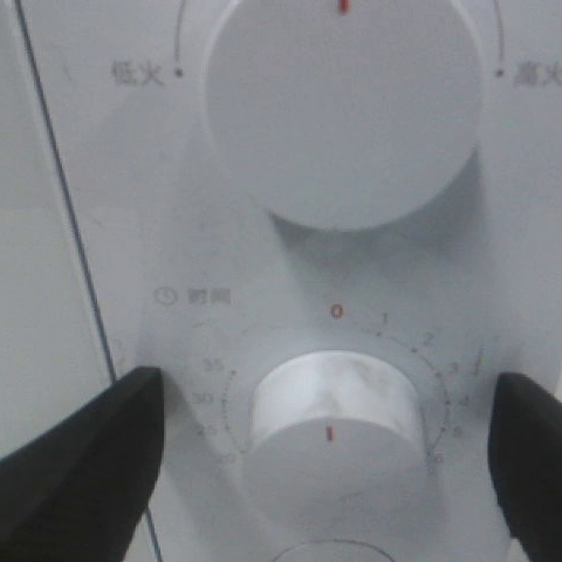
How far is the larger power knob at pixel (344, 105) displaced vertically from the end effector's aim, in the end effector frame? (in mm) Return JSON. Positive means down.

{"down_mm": -64}

